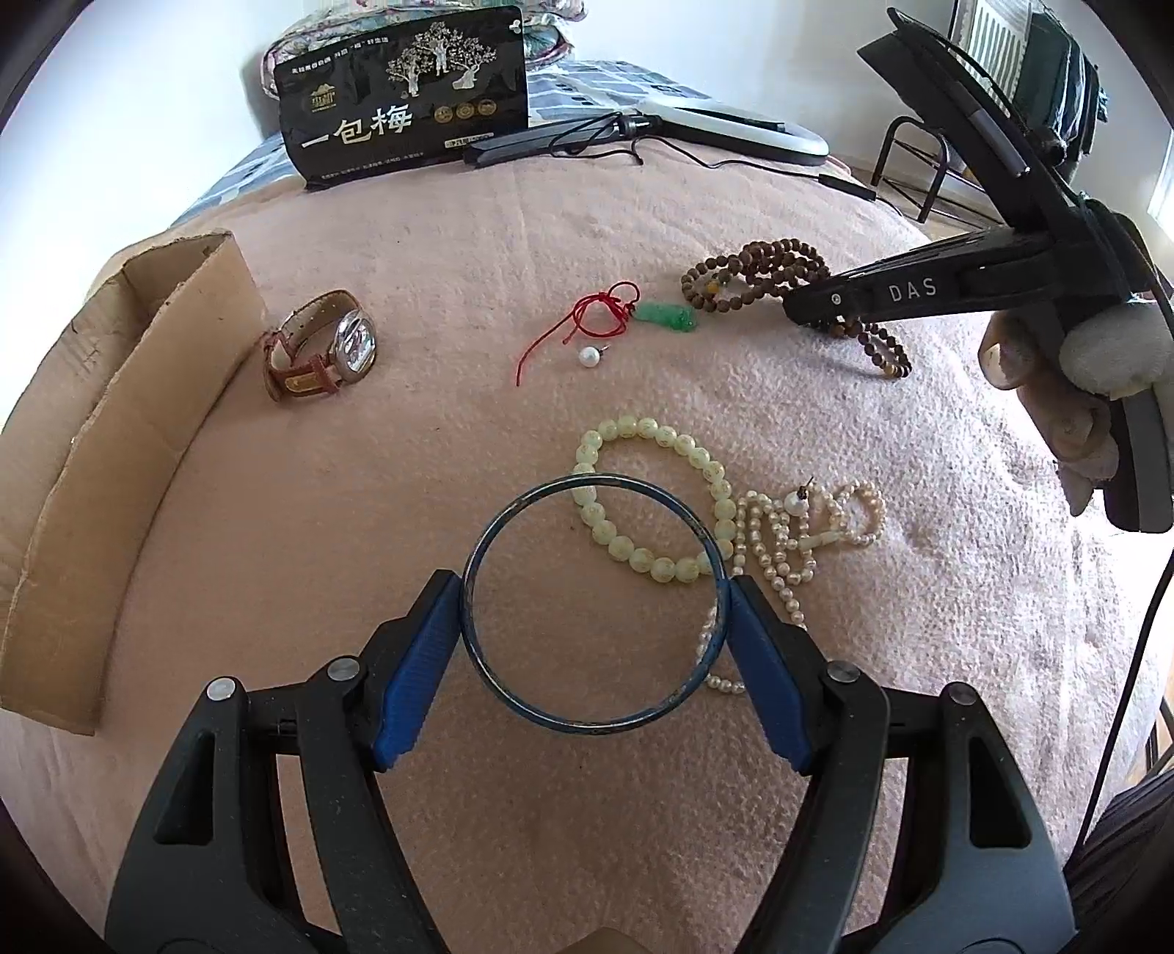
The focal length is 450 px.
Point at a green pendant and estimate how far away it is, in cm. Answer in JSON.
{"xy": [674, 316], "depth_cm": 20.6}
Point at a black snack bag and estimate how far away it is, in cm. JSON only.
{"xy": [405, 94], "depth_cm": 27.9}
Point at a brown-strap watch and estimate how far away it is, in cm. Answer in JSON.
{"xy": [348, 359], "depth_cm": 17.4}
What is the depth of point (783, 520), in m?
0.15
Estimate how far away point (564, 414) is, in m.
0.17
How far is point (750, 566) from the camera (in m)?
0.14
